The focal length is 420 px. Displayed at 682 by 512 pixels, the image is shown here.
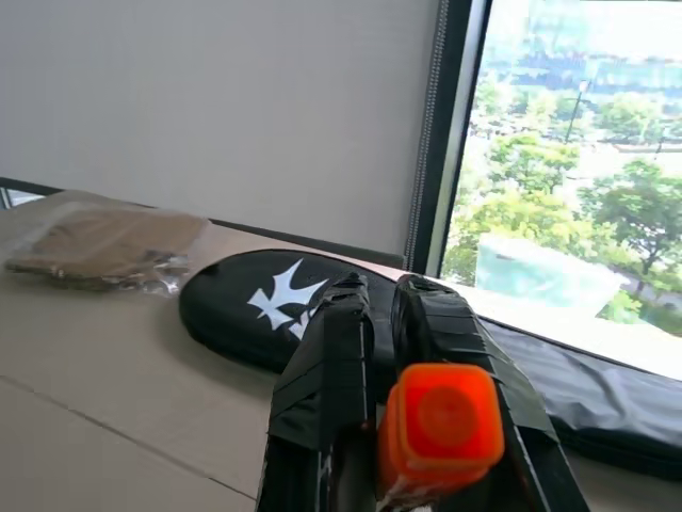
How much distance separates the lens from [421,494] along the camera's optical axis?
0.06 meters

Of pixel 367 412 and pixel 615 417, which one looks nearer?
pixel 367 412

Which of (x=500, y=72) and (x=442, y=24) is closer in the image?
(x=442, y=24)

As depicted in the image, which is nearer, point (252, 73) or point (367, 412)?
point (367, 412)

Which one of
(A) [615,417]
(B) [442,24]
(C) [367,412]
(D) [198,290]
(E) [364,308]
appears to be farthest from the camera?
(B) [442,24]

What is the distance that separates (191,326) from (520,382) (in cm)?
42.3

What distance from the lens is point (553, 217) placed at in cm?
108.9

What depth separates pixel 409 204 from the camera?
0.85 meters

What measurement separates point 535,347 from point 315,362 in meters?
0.37

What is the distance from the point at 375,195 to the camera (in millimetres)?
863

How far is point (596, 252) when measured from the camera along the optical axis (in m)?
1.10

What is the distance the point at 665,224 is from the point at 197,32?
116.1 cm

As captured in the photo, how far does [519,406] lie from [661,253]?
1.28m

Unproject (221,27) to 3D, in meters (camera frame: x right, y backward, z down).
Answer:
(-0.218, -0.791, -0.434)

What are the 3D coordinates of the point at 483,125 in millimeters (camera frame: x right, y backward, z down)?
(370, -1051, -328)

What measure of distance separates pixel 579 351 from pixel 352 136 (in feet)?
1.90

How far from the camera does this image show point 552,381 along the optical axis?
33.2cm

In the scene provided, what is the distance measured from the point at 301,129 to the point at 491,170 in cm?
53.4

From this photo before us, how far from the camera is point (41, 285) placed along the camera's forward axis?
52.4cm

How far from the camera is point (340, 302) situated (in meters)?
0.08

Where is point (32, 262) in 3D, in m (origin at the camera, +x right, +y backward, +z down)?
(-0.374, -0.513, 0.008)

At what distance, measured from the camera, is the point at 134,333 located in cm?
45.6

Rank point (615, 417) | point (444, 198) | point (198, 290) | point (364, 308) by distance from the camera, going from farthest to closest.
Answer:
point (444, 198) > point (198, 290) > point (615, 417) > point (364, 308)
